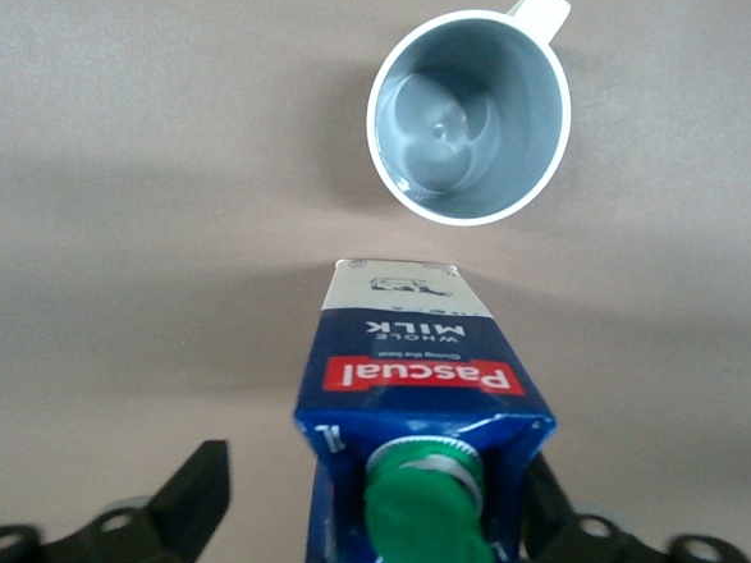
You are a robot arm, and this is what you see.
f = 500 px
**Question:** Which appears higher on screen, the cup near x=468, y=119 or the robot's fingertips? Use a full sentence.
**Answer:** The cup near x=468, y=119 is higher in the frame.

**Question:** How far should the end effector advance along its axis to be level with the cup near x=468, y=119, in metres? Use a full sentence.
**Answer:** Moving straight along its axis, the tool tip reaches the level of the cup near x=468, y=119 after 0.137 metres.

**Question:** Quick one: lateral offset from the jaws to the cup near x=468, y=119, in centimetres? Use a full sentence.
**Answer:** The arm's lateral step to align the jaws with the cup near x=468, y=119 is 4.8 centimetres right.

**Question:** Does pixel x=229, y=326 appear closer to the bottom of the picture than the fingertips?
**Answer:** No.

